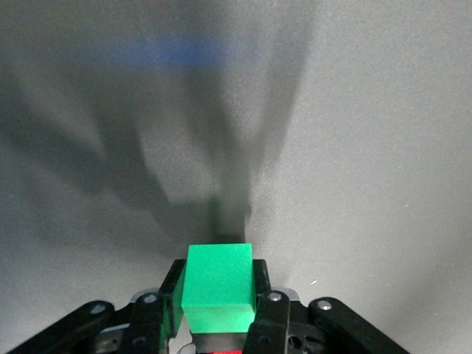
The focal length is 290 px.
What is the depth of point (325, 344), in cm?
10.3
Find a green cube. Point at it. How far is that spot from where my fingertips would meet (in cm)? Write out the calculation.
Where the fingertips would meet: pixel (220, 288), depth ≈ 16.4 cm
Green cube: pixel (218, 298), depth ≈ 12.8 cm
Ahead = object depth − fingertip depth = 12.8 − 16.4 = -3.6 cm
Right of the fingertips ≈ 0.1 cm
Down from the fingertips ≈ -0.9 cm
Total distance = √(ahead² + right² + down²) = √((-3.6)² + 0.1² + (-0.9)²) = 3.7 cm
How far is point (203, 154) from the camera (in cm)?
13.6
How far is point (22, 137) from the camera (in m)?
0.122
